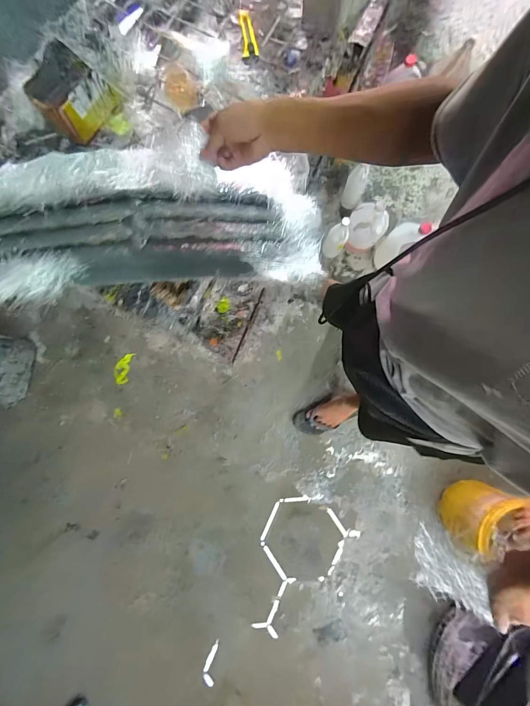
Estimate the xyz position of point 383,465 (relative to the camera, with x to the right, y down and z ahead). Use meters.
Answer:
(0.479, 0.451, 1.315)

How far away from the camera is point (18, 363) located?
4.045 ft

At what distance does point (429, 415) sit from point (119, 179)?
68.0 centimetres

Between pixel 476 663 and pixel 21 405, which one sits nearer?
pixel 476 663

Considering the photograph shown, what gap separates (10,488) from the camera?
136.5 cm

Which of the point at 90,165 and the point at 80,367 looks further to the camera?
the point at 80,367

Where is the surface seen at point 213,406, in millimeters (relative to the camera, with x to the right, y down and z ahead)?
(-228, 228, 1364)

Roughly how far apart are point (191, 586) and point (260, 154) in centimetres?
153.6

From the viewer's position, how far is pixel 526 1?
144.8 cm

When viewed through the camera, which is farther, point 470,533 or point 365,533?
point 365,533

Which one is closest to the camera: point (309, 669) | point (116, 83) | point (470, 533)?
point (116, 83)

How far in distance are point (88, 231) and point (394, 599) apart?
5.346 ft

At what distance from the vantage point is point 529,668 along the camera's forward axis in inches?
41.52

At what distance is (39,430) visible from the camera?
135.3 cm

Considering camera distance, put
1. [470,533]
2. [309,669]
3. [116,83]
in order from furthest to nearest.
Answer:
[309,669] > [470,533] > [116,83]

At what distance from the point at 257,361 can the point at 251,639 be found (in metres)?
1.09

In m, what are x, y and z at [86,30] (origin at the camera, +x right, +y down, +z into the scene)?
(-0.321, -0.582, 0.519)

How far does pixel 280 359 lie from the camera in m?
1.39

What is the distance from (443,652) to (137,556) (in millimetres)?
1162

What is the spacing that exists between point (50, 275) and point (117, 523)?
1.17 m

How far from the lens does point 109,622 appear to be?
4.180 feet

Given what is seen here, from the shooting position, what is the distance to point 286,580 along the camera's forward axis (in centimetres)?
129.6

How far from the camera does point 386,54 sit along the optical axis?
147.1 centimetres
